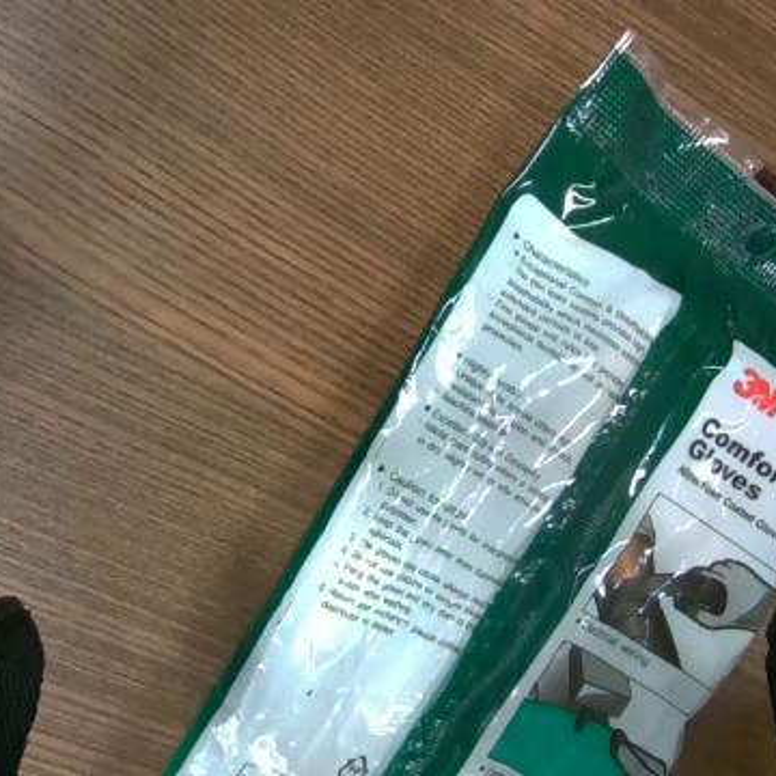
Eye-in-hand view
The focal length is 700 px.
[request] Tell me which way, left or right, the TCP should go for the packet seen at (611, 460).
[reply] Right for the packet seen at (611, 460).
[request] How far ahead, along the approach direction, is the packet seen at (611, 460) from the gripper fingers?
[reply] Close to 8.8 centimetres.
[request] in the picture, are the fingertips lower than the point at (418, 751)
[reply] No.
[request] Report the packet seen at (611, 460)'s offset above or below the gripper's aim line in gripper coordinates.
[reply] Shift 2.6 centimetres down.
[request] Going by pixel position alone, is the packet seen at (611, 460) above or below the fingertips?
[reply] The packet seen at (611, 460) appears above the fingertips in the image.
